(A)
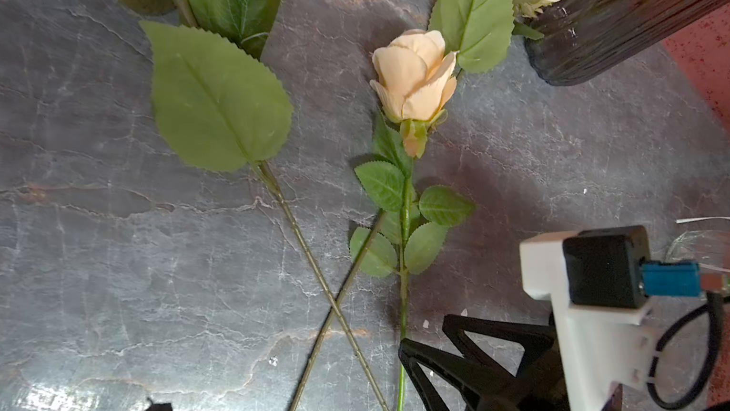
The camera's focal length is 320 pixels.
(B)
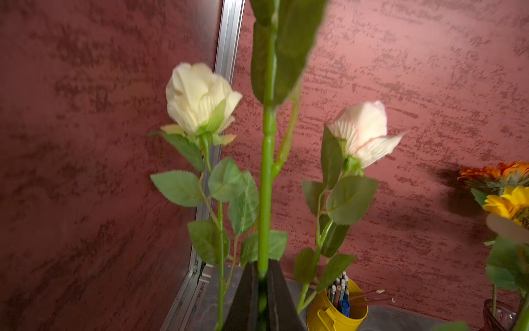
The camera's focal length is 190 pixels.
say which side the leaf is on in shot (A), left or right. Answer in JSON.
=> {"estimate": "left"}
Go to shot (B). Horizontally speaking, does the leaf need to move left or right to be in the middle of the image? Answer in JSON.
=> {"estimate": "right"}
